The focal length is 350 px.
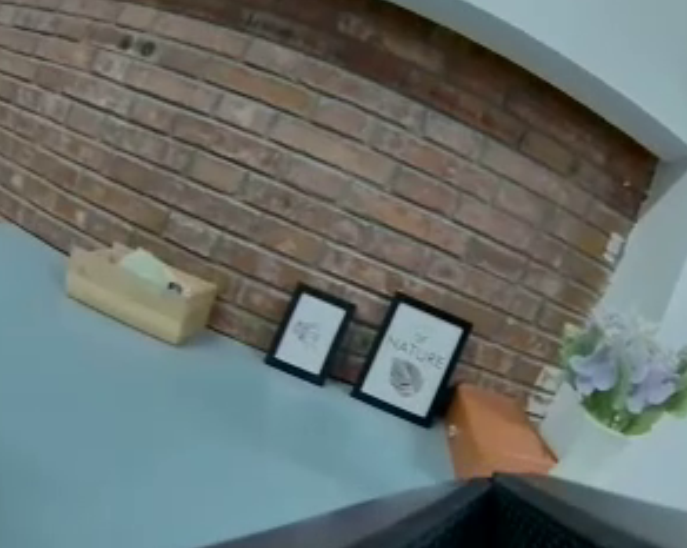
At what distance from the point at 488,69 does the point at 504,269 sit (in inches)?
15.74

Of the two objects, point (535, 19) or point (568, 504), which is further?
point (535, 19)

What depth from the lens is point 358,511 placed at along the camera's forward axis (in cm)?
8.3

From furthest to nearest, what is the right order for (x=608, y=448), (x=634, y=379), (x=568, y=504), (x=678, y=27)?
(x=678, y=27)
(x=608, y=448)
(x=634, y=379)
(x=568, y=504)

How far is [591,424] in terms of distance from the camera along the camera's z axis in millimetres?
259

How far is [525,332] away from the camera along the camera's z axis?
2.072 feet

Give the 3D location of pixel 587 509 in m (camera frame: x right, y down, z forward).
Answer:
(0.054, 0.059, 0.061)

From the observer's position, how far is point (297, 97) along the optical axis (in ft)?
2.20

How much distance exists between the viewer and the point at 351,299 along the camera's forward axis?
68.0 centimetres

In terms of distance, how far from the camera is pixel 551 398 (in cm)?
63.1

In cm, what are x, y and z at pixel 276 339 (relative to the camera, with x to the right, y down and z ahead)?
(-12.2, 11.5, 66.5)

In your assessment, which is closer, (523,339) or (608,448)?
(608,448)

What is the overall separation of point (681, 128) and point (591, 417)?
573 mm

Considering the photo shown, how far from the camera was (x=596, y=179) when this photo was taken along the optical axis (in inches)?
22.96

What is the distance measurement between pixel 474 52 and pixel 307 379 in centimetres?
69.1

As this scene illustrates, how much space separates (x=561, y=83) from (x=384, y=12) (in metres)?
0.37

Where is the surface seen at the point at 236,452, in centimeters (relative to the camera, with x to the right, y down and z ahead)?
(-13.5, 20.1, 40.9)

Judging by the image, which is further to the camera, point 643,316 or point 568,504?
point 643,316

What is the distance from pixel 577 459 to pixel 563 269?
45.5 centimetres

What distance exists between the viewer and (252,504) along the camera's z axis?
33.8 centimetres

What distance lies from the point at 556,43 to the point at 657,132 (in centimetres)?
25.7

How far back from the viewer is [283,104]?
2.219 ft

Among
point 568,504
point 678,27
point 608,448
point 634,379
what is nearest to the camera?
point 568,504
